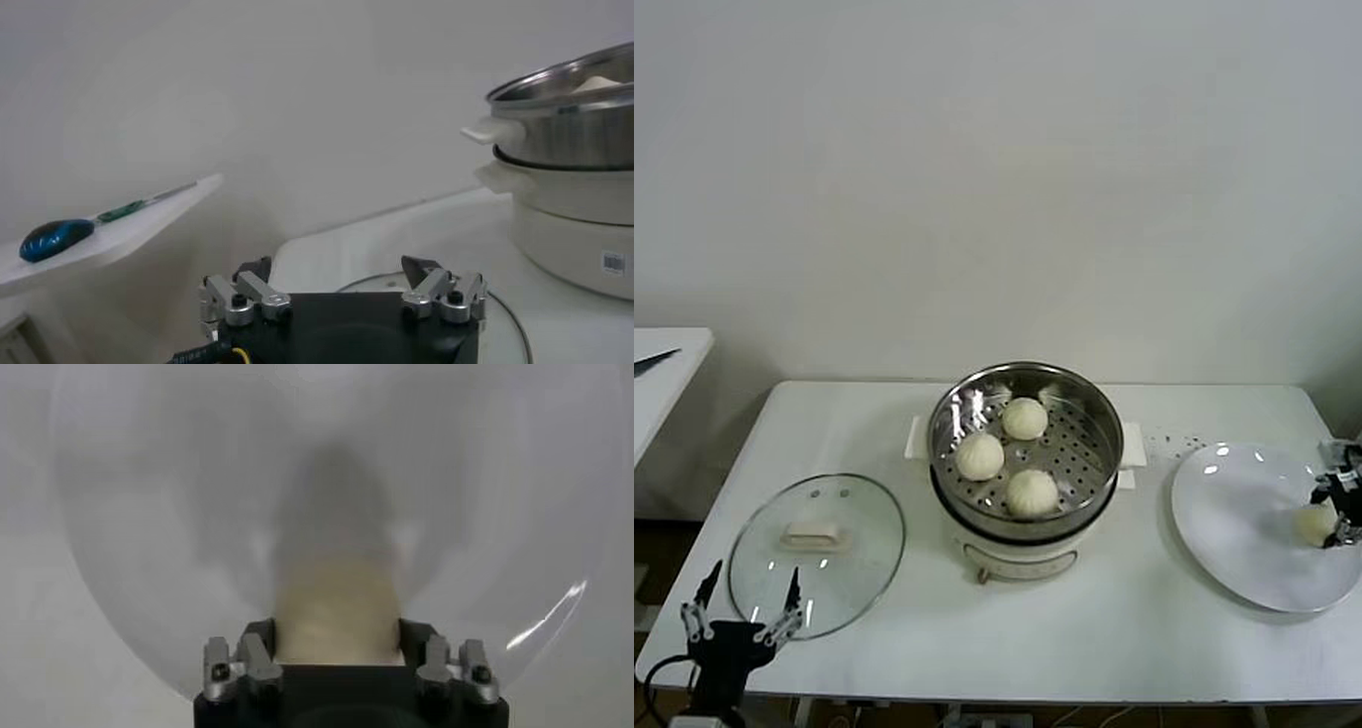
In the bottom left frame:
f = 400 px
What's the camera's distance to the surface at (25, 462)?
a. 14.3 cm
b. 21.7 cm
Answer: b
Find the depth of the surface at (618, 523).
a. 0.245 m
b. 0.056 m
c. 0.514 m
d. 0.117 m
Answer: a
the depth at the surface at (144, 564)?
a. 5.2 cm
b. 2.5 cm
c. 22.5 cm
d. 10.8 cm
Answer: c
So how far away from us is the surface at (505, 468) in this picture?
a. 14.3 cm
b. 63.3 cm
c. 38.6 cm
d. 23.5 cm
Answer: d
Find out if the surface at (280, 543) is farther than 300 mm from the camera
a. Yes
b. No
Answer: b
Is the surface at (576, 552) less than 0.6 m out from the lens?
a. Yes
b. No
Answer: a
